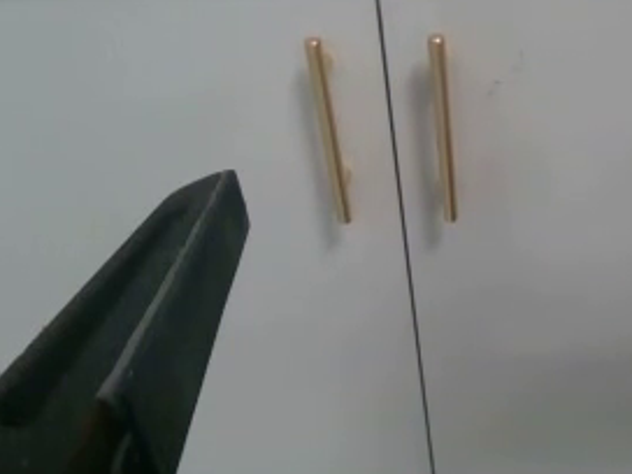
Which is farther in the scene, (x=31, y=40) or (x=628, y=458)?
(x=628, y=458)

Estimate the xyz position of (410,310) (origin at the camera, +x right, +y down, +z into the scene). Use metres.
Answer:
(0.083, 0.063, 0.653)

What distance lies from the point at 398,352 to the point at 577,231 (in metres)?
0.20

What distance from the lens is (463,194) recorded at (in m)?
0.57

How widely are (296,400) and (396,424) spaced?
10.0 centimetres

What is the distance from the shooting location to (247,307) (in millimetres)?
673

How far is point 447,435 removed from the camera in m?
0.75

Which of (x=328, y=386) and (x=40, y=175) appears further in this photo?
(x=328, y=386)

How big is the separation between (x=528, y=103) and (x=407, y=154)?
3.81 inches

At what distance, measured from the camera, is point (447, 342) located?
671 mm

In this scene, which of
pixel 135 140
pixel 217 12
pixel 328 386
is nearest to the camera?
pixel 217 12

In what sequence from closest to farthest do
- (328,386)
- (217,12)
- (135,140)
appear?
(217,12), (135,140), (328,386)

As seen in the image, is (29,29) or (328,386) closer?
(29,29)

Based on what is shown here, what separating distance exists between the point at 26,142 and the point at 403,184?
27.6cm

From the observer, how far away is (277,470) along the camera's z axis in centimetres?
82.1

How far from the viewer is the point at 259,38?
0.52 m

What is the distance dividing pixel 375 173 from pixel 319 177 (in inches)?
1.67

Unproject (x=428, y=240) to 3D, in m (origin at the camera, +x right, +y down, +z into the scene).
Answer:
(0.092, 0.002, 0.603)

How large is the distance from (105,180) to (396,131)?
0.23 meters

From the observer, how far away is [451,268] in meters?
0.62

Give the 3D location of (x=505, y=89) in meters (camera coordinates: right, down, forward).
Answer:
(0.131, -0.103, 0.510)

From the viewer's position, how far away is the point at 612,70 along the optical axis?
0.49 metres

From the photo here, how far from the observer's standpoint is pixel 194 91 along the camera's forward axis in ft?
1.81
